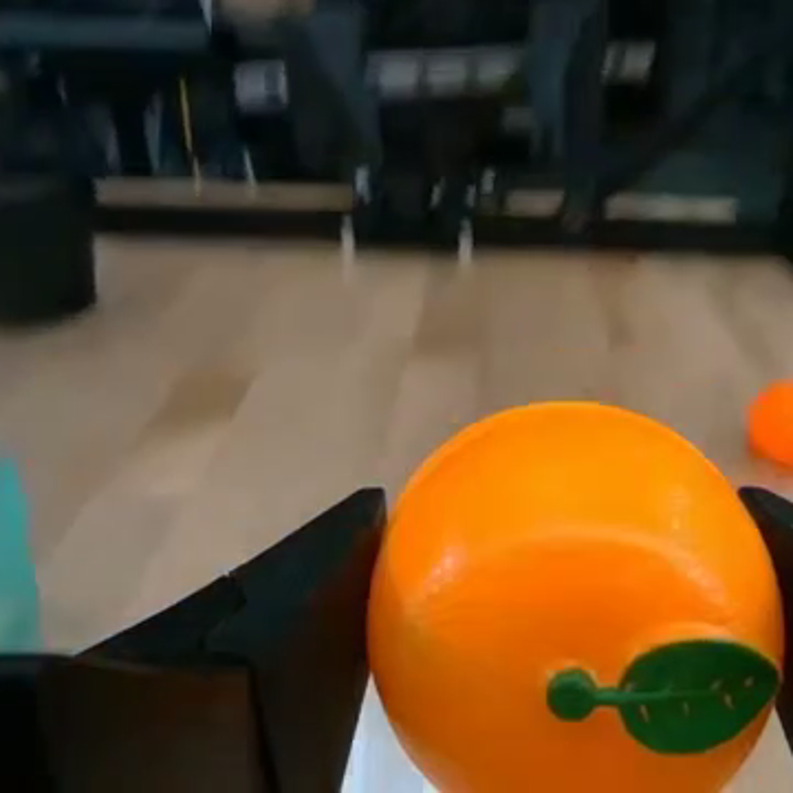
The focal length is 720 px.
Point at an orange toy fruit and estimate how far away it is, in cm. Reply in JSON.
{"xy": [573, 624], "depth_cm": 7.1}
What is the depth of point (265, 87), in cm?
28.5
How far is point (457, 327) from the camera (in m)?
0.530
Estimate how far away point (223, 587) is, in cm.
7.5
